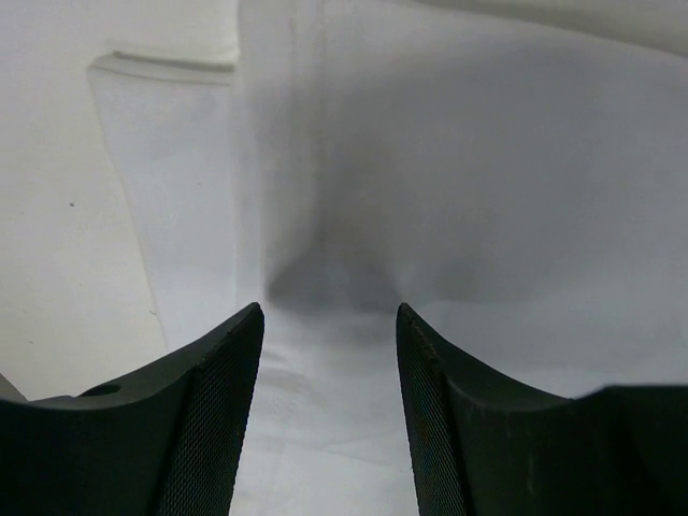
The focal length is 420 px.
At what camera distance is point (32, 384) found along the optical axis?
0.267m

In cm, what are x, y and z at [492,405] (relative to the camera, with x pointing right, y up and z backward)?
(2.1, -2.1, -6.1)

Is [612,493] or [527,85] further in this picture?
[527,85]

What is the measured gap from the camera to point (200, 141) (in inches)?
5.59

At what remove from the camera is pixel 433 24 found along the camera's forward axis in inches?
4.22

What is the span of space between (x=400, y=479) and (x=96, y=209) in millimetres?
200

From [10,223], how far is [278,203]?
133 mm

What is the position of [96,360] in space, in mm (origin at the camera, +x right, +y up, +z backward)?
(-138, -55, -234)

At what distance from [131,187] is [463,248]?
0.409 feet

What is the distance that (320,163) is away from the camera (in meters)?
0.136

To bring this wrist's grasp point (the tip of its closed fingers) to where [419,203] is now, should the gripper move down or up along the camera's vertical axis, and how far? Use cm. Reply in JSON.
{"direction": "up", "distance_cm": 3.5}

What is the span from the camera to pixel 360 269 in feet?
0.510

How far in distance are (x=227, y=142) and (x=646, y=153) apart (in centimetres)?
12.3

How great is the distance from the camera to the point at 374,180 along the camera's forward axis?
0.443ft

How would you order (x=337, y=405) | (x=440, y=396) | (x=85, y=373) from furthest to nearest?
(x=85, y=373) → (x=337, y=405) → (x=440, y=396)

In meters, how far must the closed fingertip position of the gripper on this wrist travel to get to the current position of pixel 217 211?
0.054

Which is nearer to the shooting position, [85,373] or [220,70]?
[220,70]

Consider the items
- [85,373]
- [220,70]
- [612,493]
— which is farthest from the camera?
[85,373]

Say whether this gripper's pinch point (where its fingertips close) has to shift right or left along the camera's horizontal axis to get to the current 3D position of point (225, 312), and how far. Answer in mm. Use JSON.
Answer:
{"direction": "left", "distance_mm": 46}

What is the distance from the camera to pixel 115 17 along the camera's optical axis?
0.411 feet

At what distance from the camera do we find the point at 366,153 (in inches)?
5.14

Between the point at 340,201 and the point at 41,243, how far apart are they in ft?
0.475

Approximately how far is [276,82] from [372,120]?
31 mm

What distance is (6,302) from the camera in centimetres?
22.3

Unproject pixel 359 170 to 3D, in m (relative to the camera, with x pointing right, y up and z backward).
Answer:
(0.005, 0.029, -0.134)

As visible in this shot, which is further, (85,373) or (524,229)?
(85,373)

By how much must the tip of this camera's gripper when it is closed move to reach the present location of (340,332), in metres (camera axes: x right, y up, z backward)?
(0.004, -0.013, -0.026)
